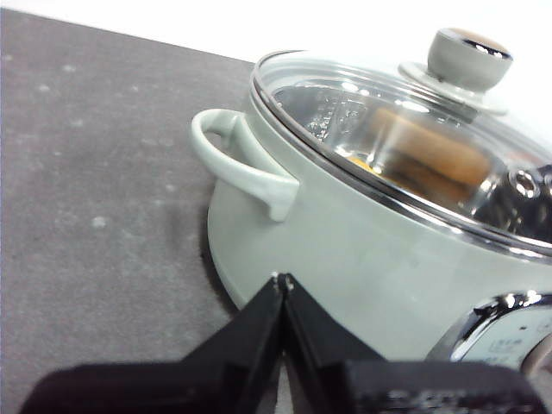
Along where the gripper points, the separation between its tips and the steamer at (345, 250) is 52 millimetres.
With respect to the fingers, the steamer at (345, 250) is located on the right.
